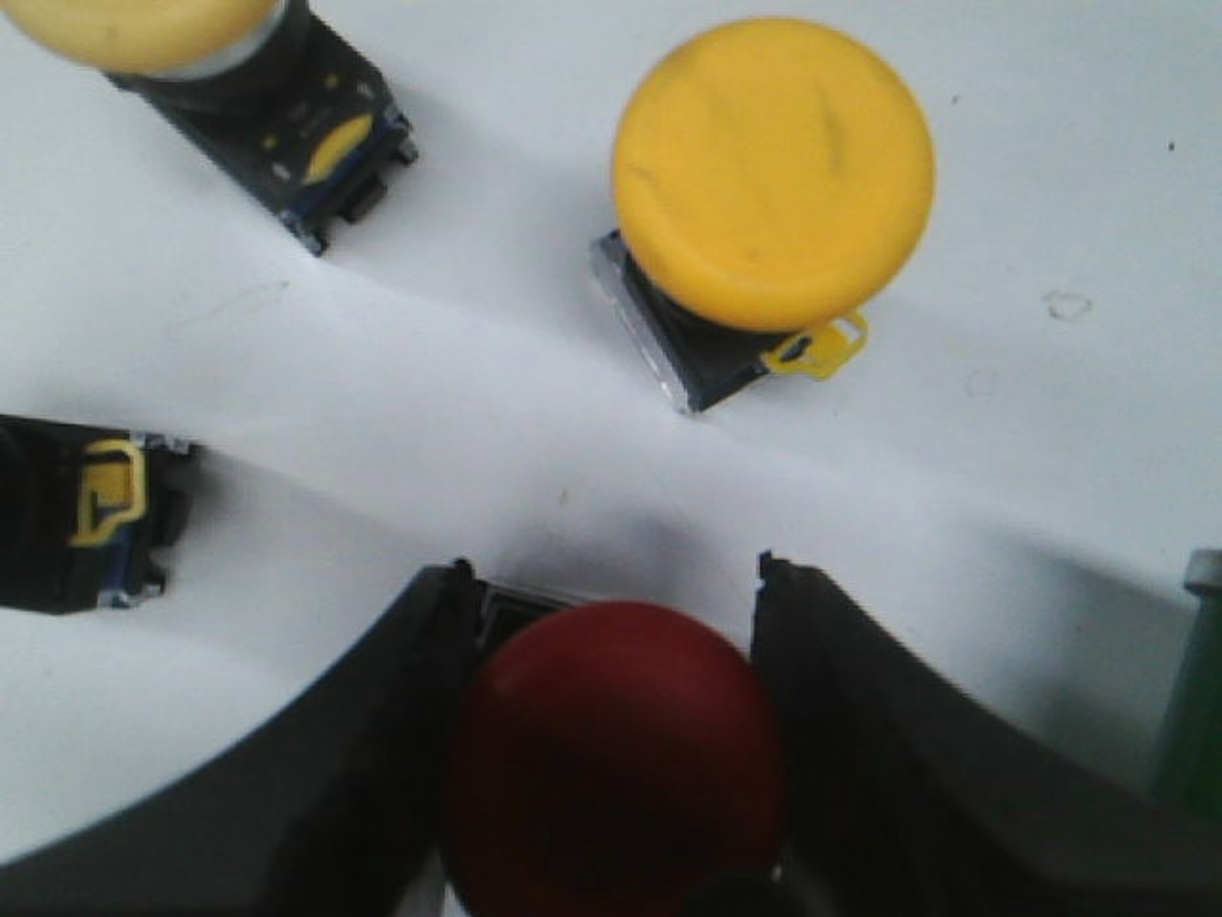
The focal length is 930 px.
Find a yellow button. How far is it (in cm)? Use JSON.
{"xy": [774, 163], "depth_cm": 10.9}
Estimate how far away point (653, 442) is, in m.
0.180
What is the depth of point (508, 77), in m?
0.188
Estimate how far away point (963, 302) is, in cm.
18.5
